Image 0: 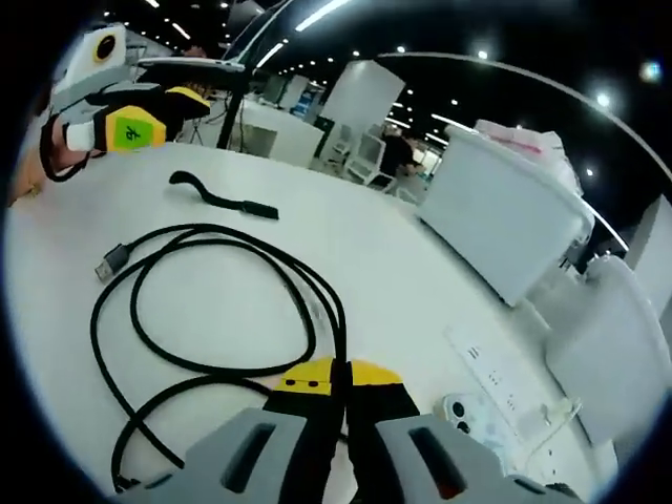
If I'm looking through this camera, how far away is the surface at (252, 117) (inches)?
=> 56.9 inches from the camera.
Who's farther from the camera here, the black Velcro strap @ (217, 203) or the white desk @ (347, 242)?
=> The white desk, it's more distant.
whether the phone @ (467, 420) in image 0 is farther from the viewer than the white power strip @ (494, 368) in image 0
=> Nope
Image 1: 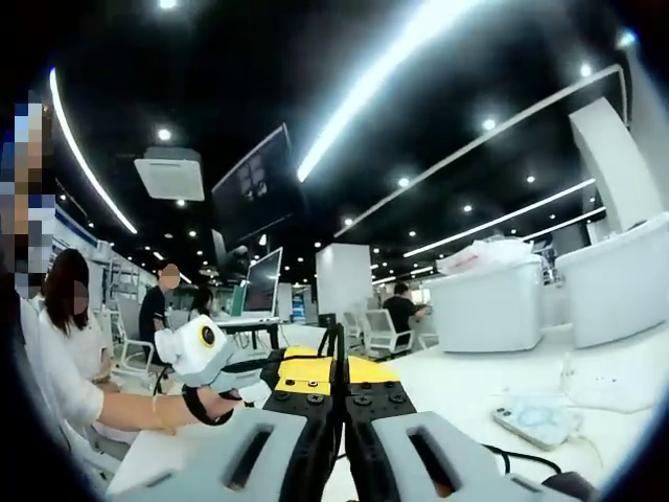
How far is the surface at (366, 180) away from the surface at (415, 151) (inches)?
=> That's roughly 38.1 inches.
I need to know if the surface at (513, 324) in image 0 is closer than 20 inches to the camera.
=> Yep
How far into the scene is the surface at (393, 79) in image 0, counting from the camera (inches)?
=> 146.4 inches, roughly.
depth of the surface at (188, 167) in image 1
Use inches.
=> Its depth is about 78.4 inches.
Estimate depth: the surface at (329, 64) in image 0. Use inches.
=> Maybe 154.6 inches.
